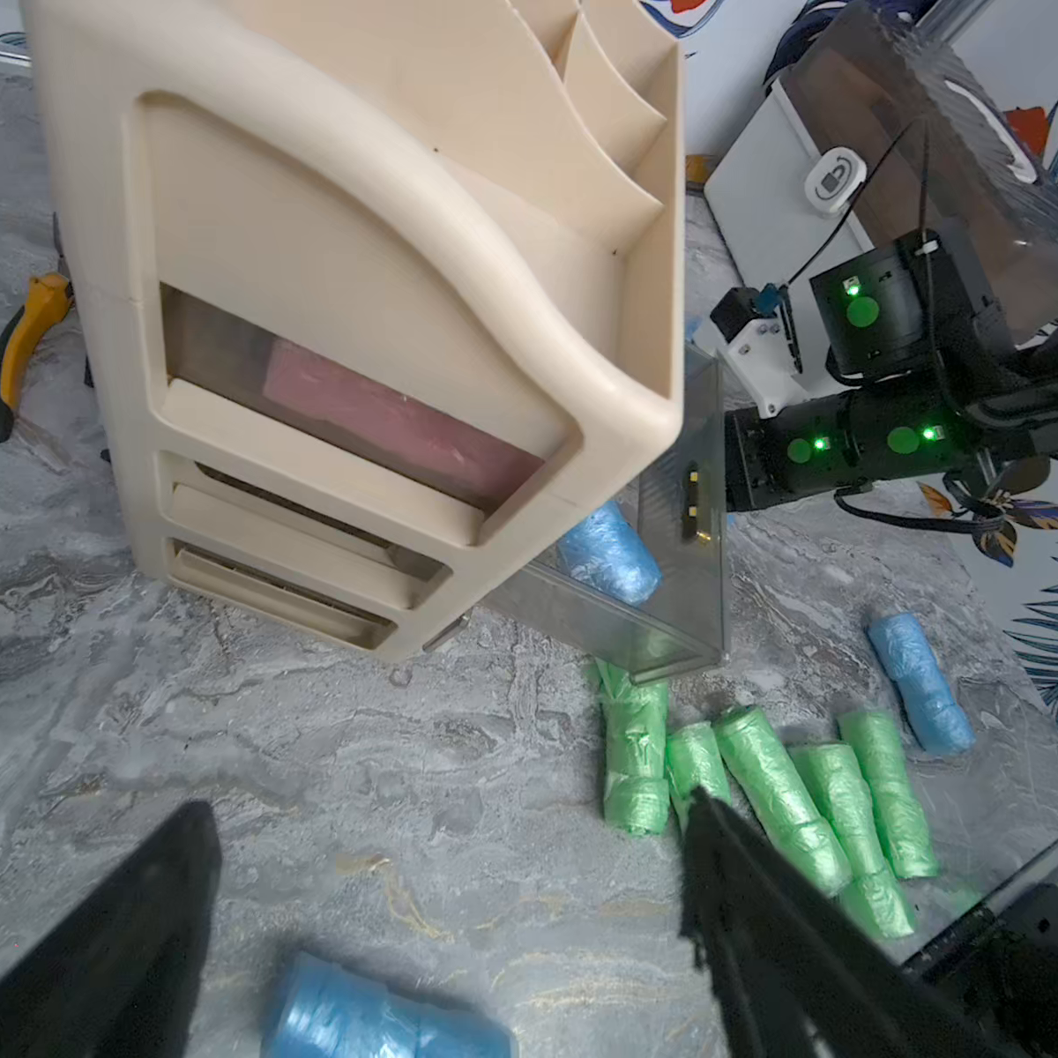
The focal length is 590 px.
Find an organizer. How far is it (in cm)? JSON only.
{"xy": [367, 196], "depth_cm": 11.3}
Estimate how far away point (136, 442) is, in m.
0.203
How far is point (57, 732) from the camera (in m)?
0.280
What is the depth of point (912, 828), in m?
0.411
